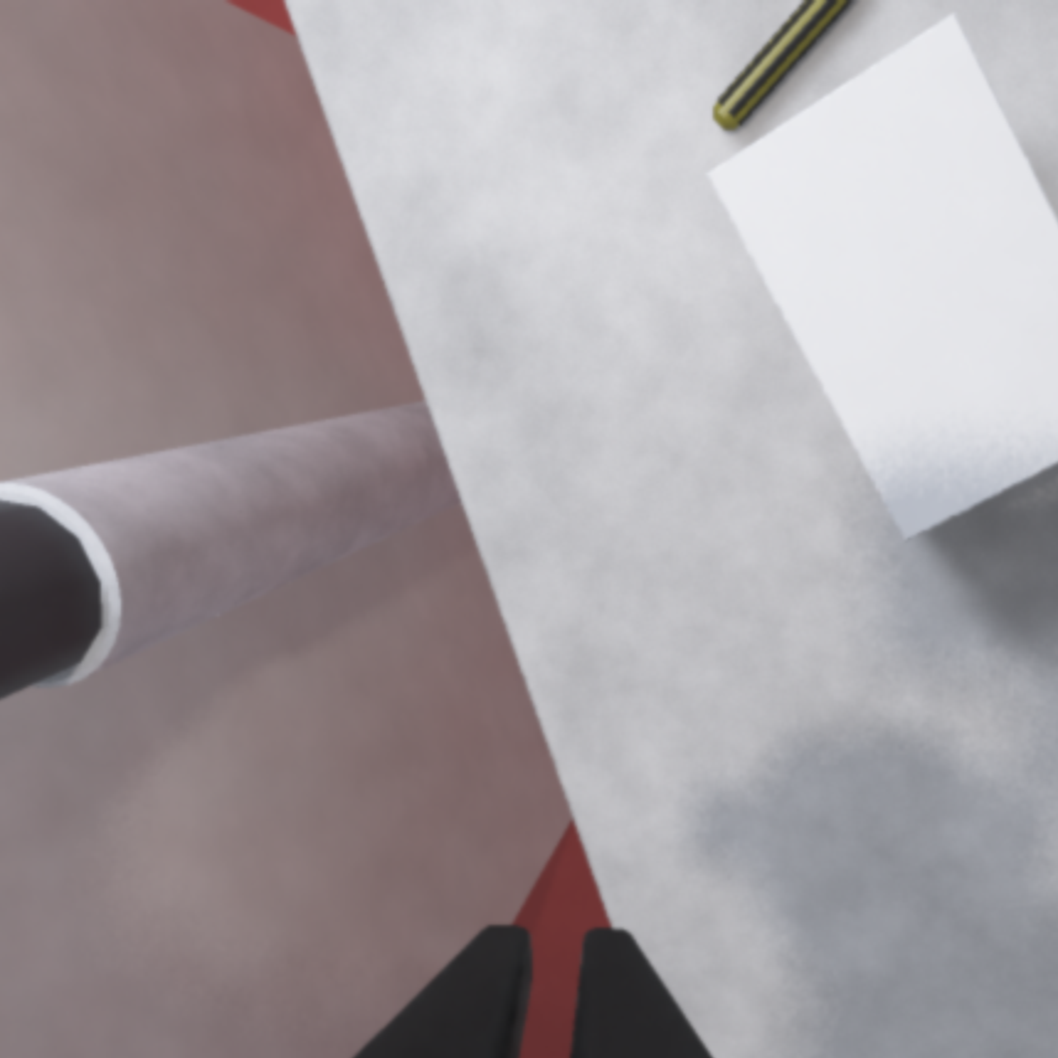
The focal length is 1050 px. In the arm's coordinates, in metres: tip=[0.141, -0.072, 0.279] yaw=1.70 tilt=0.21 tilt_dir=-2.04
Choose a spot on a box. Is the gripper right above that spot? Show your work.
Box: at (930, 282)
Spot straight below the gripper: (767, 513)
Offset right in the picture ≈ 0.048 m
Offset up in the picture ≈ 0.084 m
Picture right, in the arm's axes = (cos(yaw), sin(yaw)) = (cos(1.70), sin(1.70)) = (-0.129, 0.992)
Picture up, in the arm's axes = (-sin(yaw), cos(yaw)) = (-0.992, -0.129)
Move = offset right × picture right + offset up × picture up = 0.048 × (-0.129, 0.992) + 0.084 × (-0.992, -0.129) = (-0.090, 0.037) m
New position = tip + move = (0.141, -0.072) + (-0.090, 0.037) = (0.051, -0.035) m
Length of the move = √((-0.090)² + 0.037²) = 0.097 m
Lined up (within 0.02 m)? 0.097 ≥ 0.02, so no
